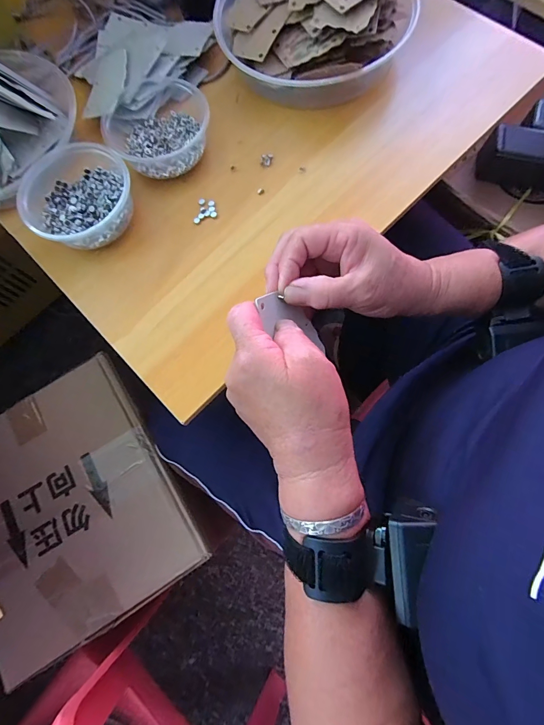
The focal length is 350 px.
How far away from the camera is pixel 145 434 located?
0.464 m

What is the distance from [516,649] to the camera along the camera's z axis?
135 millimetres

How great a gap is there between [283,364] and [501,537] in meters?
0.136

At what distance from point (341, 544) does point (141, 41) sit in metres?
0.563

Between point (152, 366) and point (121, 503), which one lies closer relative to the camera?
point (152, 366)

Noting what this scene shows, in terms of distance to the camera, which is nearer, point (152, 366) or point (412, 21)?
point (152, 366)

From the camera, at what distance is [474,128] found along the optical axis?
15.47 inches

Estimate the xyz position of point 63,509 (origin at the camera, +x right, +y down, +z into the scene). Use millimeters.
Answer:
(-267, 189, 442)

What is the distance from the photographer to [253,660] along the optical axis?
0.705m

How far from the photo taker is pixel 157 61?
1.316 feet

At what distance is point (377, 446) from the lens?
333 mm

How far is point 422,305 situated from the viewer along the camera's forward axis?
0.275 m

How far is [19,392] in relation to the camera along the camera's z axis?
94.5 centimetres

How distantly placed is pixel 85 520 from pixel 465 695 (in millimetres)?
435

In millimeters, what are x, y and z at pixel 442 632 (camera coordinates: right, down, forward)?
(83, 132, 169)

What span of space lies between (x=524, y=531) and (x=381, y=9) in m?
0.495

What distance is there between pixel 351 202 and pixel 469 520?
32.4 cm

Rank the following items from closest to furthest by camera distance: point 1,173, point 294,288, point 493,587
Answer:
point 493,587 → point 294,288 → point 1,173

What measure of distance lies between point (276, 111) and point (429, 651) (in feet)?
1.647

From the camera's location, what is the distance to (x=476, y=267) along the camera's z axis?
11.03 inches

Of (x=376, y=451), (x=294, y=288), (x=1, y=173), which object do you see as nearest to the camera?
(x=294, y=288)

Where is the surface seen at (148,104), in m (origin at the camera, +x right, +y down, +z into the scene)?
(-0.144, -0.299, 0.401)
